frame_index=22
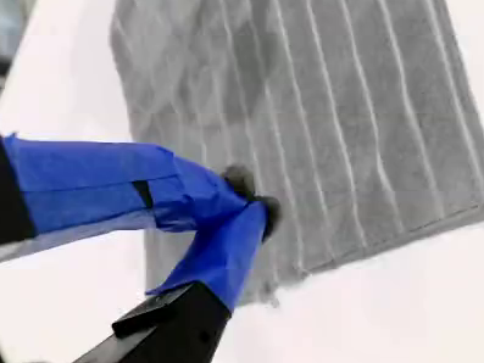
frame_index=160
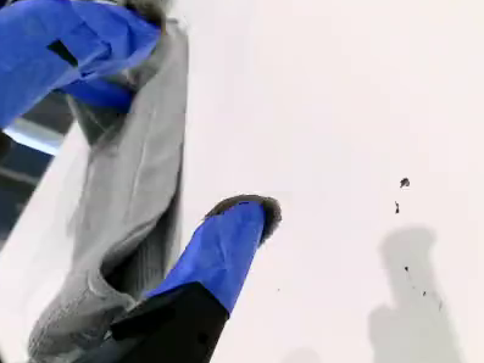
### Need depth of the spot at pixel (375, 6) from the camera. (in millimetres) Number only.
232

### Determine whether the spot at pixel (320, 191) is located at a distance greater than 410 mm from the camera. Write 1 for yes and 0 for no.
0

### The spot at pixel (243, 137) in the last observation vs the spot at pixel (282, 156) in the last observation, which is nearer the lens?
spot at pixel (282, 156) in the last observation

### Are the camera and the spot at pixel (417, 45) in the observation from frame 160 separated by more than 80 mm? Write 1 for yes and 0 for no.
1

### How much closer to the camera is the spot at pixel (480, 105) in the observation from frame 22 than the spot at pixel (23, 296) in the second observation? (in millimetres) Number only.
348

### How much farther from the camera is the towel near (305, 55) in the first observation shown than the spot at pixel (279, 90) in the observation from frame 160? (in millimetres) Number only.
70

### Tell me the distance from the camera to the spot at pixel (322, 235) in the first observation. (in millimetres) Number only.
331

